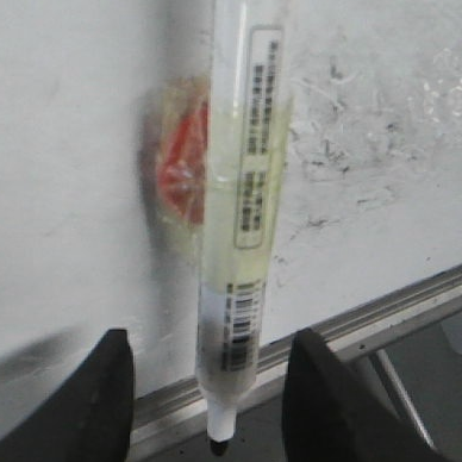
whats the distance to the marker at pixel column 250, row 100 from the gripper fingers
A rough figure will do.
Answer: 53mm
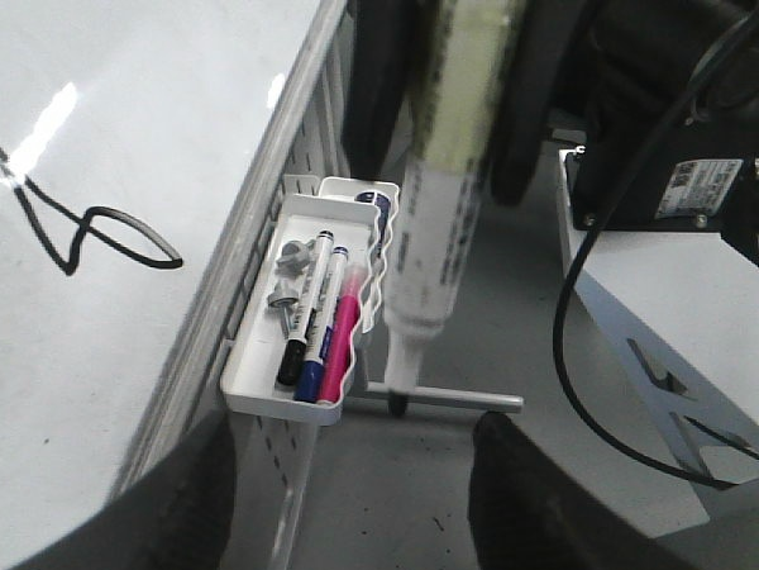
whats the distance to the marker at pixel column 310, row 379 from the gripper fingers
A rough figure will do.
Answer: 323mm
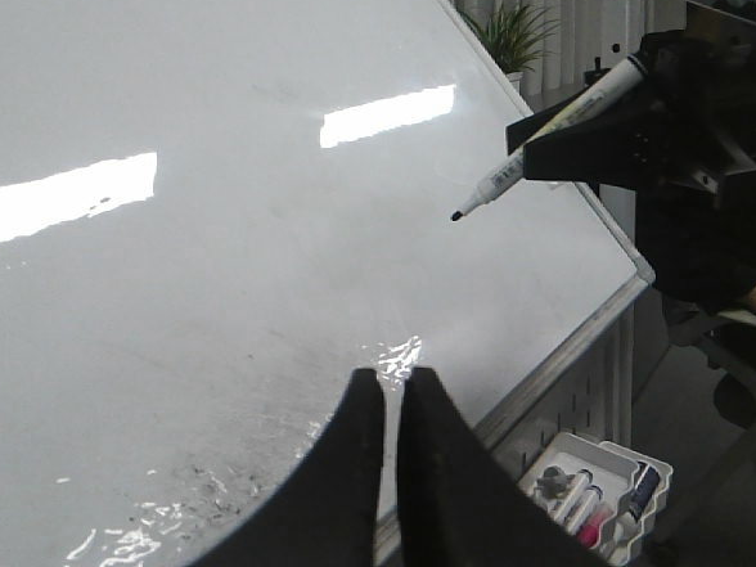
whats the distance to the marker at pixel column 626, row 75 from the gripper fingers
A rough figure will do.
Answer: 289mm
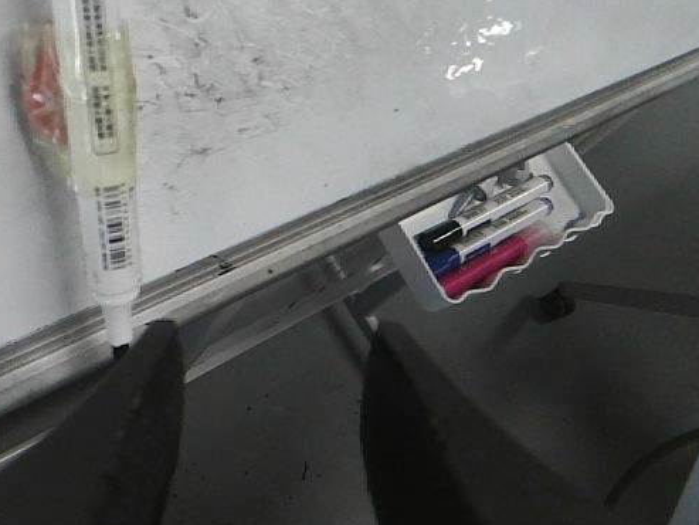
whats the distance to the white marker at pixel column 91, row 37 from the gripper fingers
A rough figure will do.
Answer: 91mm
